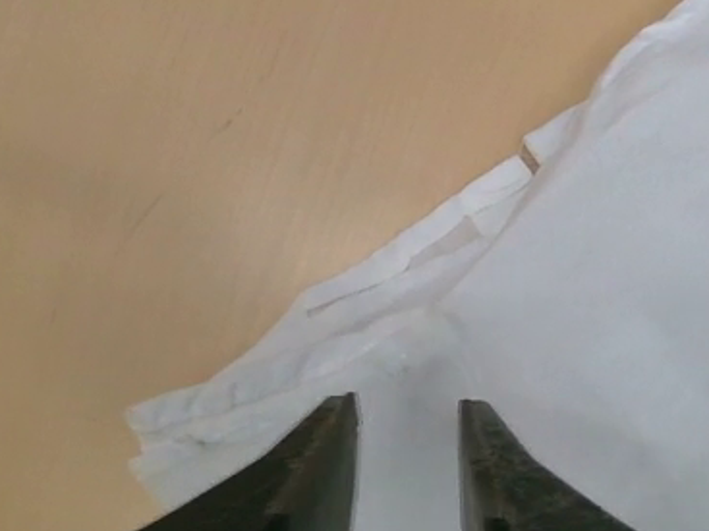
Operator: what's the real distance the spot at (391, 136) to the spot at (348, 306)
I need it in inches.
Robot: The real-world distance between the spot at (391, 136) and the spot at (348, 306) is approximately 1.9 in.
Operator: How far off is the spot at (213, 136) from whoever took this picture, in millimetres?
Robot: Looking through the camera, the spot at (213, 136) is about 226 mm away.
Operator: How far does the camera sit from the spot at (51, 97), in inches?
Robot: The distance from the camera to the spot at (51, 97) is 9.5 in.
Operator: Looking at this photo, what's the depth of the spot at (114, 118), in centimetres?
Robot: The depth of the spot at (114, 118) is 23.4 cm.
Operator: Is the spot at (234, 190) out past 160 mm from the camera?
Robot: Yep
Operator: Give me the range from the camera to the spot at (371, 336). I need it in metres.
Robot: The spot at (371, 336) sits 0.205 m from the camera.
